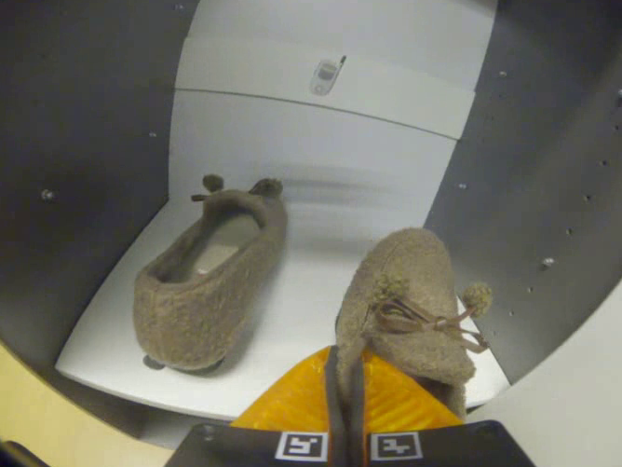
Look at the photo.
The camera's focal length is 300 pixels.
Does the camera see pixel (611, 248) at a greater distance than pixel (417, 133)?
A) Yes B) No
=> B
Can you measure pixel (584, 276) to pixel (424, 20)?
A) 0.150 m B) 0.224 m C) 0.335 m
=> C
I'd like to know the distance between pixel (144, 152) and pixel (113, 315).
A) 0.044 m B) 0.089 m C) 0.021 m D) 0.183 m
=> D
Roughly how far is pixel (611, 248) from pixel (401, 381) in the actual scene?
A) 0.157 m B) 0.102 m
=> A
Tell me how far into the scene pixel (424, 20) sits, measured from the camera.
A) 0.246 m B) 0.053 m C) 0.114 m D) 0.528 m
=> A
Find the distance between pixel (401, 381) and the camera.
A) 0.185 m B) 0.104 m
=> B
